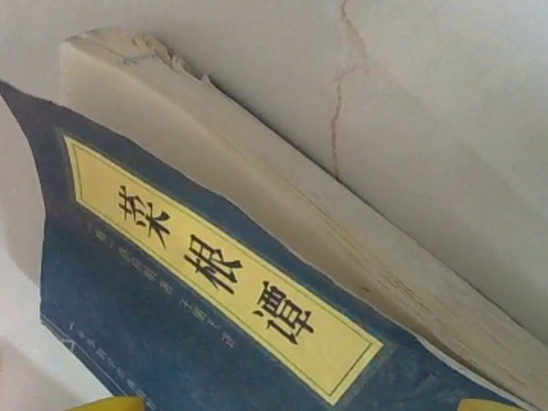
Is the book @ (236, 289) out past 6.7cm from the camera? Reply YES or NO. YES.
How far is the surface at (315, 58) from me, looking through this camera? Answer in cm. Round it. 14cm.
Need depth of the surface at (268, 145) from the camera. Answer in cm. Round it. 14cm.
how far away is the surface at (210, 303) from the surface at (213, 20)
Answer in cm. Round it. 7cm.
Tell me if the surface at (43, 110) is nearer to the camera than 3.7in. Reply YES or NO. NO.
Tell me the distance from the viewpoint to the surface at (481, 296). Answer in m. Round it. 0.13m.
